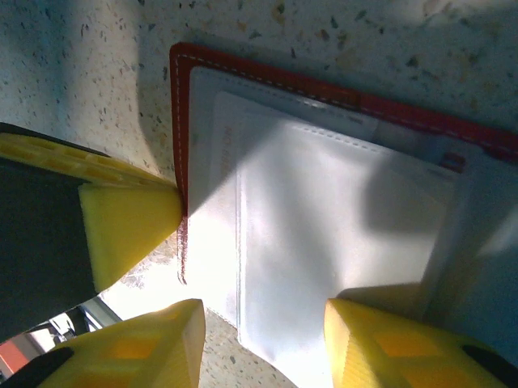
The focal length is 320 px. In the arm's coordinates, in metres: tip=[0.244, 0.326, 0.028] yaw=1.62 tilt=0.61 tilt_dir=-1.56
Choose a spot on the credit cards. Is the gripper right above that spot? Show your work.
Credit cards: at (324, 226)
Where the gripper would land: (287, 290)
Error right in the image ~ 0.010 m
Error up in the image ~ 0.028 m
Image right, in the arm's axes = (cos(yaw), sin(yaw)) = (cos(1.62), sin(1.62)) = (-0.049, 0.999)
Image up, in the arm's axes = (-sin(yaw), cos(yaw)) = (-0.999, -0.049)
Move = error right * image right + error up * image up = 0.010 * (-0.049, 0.999) + 0.028 * (-0.999, -0.049) = (-0.028, 0.009) m
Target = tip + move = (0.244, 0.326) + (-0.028, 0.009) = (0.216, 0.335) m
Length of the move = sqrt((-0.028)**2 + 0.009**2) = 0.029 m
Lined up (within 0.02 m)? 0.029 >= 0.02, so no
